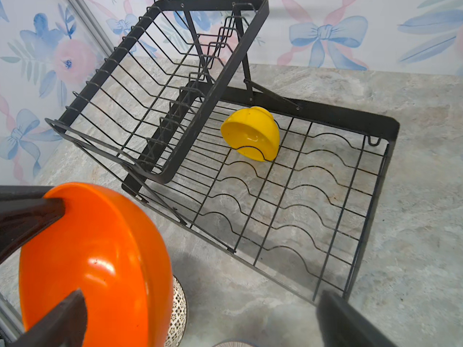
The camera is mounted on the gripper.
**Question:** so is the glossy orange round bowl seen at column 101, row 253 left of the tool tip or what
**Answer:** yes

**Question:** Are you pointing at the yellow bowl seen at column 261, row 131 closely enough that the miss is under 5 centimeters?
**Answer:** no

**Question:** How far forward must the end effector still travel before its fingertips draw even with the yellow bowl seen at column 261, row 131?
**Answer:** 31.2 centimeters

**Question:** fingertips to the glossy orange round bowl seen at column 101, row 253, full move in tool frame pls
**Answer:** left: 6.6 centimeters, then down: 3.5 centimeters, then forward: 6.0 centimeters

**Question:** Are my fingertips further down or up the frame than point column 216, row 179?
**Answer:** down

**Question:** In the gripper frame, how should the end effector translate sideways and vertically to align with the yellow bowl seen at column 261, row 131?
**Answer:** right: 9.9 centimeters, then down: 4.5 centimeters

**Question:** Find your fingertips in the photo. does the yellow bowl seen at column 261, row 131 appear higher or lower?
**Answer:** higher

